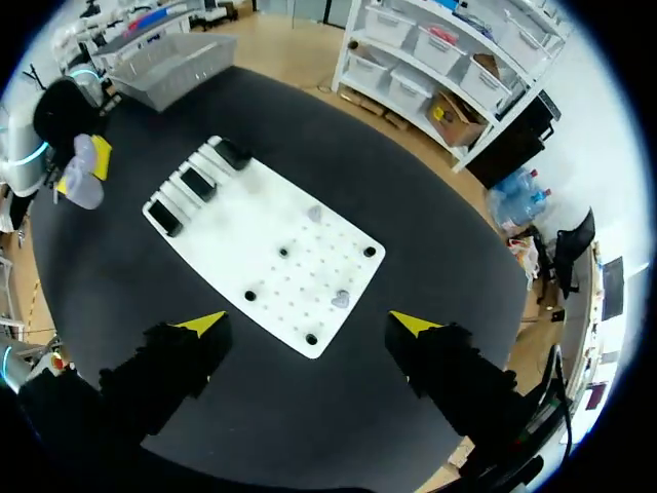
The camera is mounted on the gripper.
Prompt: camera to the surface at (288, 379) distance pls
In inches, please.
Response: 8.2in

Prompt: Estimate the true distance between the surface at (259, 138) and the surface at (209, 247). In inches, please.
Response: 7.0in

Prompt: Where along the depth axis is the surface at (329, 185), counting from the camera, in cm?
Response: 28.4cm

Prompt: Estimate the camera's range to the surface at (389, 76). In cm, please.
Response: 117.5cm

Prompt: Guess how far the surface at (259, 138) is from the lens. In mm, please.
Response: 296mm

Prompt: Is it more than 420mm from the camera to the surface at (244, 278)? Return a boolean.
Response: False

